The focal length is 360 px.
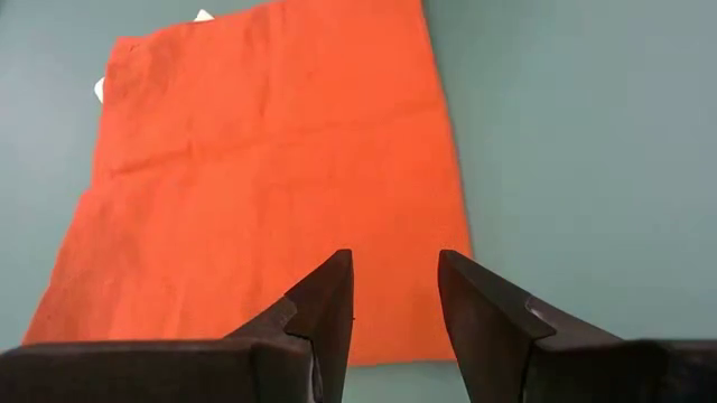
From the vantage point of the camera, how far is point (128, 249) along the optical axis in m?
0.198

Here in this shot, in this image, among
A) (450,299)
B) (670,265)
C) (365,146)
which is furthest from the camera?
(365,146)

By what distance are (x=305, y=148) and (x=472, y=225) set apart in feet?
0.327

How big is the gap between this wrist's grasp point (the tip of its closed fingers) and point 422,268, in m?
0.055

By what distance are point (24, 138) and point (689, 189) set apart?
0.406 metres

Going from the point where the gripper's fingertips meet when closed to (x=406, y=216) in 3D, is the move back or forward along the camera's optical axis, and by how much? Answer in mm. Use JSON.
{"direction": "forward", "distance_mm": 64}

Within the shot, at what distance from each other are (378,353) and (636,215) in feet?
0.389

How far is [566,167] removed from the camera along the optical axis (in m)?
0.160

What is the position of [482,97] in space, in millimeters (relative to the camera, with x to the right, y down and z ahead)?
(63, -55, 190)

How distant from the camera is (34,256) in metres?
0.211

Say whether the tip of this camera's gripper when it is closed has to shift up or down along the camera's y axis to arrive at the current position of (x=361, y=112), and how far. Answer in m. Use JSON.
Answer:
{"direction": "up", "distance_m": 0.071}

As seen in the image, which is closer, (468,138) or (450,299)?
(450,299)

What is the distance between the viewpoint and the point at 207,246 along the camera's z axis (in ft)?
0.625

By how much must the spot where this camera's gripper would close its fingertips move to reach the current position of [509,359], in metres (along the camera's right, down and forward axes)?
(0.016, 0.009, -0.045)

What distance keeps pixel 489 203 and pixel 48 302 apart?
235mm

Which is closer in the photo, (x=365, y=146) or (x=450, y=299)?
(x=450, y=299)

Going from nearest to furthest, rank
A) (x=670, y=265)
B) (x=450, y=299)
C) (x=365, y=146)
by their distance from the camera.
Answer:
(x=450, y=299)
(x=670, y=265)
(x=365, y=146)

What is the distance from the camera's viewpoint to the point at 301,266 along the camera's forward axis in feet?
0.571

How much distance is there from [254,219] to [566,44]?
0.191m

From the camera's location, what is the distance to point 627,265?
136 millimetres

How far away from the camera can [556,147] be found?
0.166 m

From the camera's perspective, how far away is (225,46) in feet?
0.832

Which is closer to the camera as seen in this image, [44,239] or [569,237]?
[569,237]

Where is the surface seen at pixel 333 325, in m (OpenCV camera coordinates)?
(-0.006, 0.025, 0.075)

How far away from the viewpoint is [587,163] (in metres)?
0.159

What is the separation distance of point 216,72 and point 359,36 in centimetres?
9.9

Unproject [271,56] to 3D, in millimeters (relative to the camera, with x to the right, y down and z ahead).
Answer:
(-59, -97, 238)
